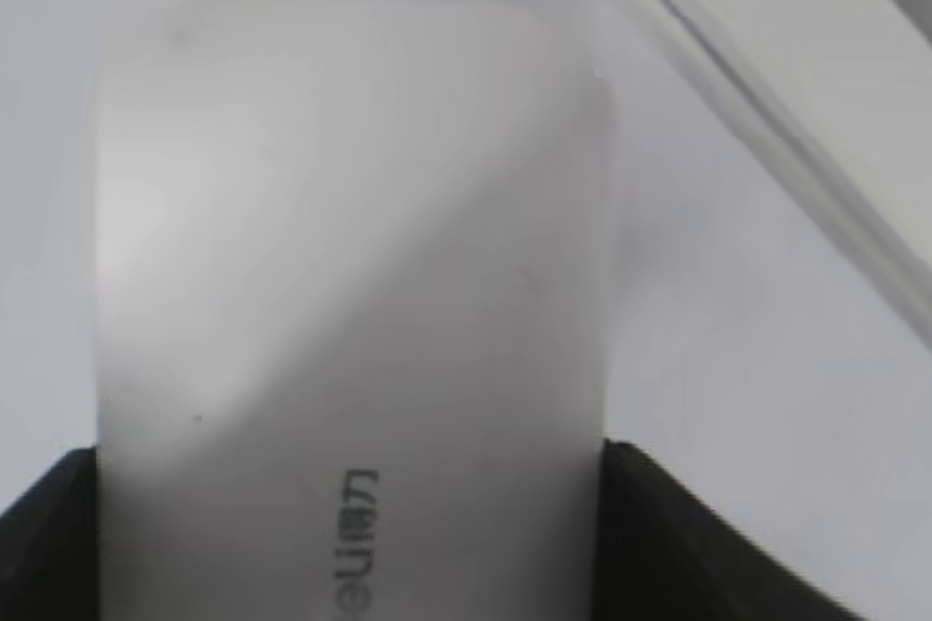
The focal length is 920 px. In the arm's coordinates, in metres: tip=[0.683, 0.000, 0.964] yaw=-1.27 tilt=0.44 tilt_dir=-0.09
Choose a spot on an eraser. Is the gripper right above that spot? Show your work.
Eraser: pixel (348, 461)
Spot straight below the gripper: (348, 509)
Gap right in the picture ≈ -0.004 m
Gap up in the picture ≈ 0.010 m
Picture right, in the arm's axes = (cos(yaw), sin(yaw)) = (cos(-1.27), sin(-1.27)) = (0.296, -0.955)
Picture up, in the arm's axes = (-sin(yaw), cos(yaw)) = (0.955, 0.296)
Move = gap right · picture right + gap up · picture up = -0.004 · (0.296, -0.955) + 0.010 · (0.955, 0.296) = (0.008, 0.007) m
New position = tip + move = (0.683, 0.000) + (0.008, 0.007) = (0.691, 0.007) m
Length of the move = √(0.008² + 0.007²) = 0.011 m
Lined up (within 0.02 m)? 0.011 < 0.02, so yes
